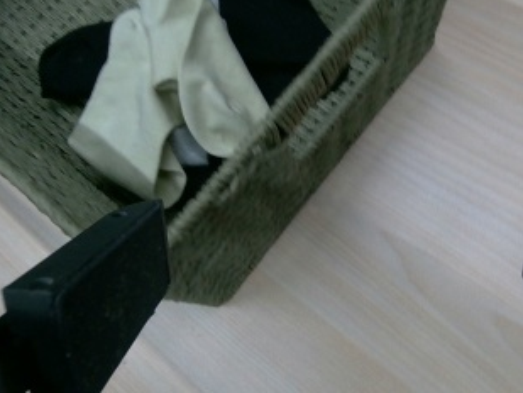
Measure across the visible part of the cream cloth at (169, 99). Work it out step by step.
Real size ≈ 12.9 cm
Edges: (118, 181), (220, 19)
Size in pixels = √((220 − 118)² + (181 − 19)²) = 191 px
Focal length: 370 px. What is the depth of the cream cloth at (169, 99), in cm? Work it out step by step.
Depth = focal length × real size ÷ size in pixels = 370 × 12.9 ÷ 191 = 25.0 cm
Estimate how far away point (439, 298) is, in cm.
23.1
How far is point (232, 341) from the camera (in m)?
0.235
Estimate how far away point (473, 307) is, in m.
0.227
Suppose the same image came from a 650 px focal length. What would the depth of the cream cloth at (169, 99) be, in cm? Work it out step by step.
Depth = focal length × real size ÷ size in pixels = 650 × 12.9 ÷ 191 = 43.9 cm
